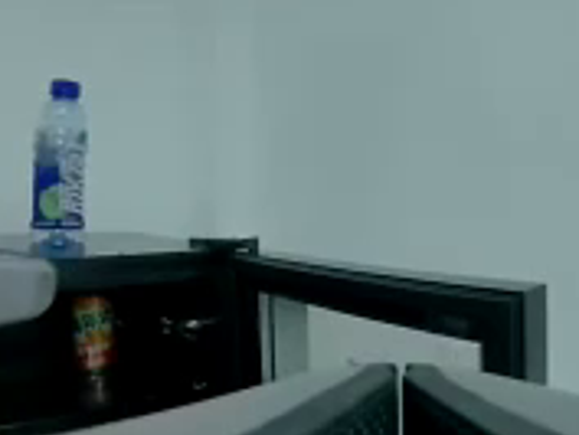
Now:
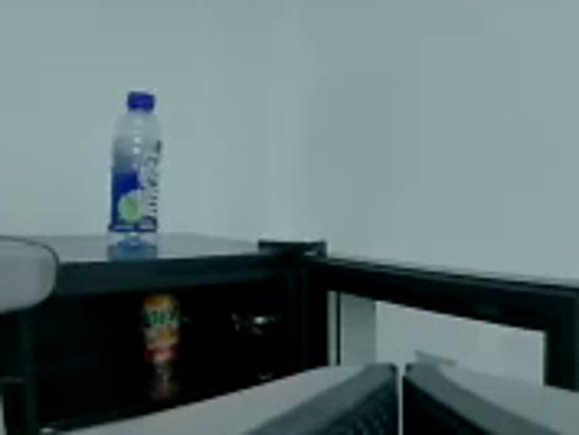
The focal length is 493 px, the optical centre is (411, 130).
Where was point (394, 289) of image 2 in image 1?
[324, 291]
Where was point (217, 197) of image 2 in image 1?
[158, 195]
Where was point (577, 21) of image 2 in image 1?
[537, 1]
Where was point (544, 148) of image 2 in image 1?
[504, 137]
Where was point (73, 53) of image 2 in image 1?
[7, 44]
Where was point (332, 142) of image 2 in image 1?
[283, 134]
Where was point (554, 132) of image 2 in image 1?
[514, 119]
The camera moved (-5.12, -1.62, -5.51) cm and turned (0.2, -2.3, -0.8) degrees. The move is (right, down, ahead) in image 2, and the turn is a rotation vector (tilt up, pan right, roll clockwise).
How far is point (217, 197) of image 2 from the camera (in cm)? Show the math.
Match in image 1: (158, 195)
Lens distortion: too large to triangulate
Estimated depth ≈ 106.0 cm
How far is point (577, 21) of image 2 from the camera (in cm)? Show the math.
Match in image 1: (537, 1)
Lens distortion: too large to triangulate
Estimated depth ≈ 87.8 cm
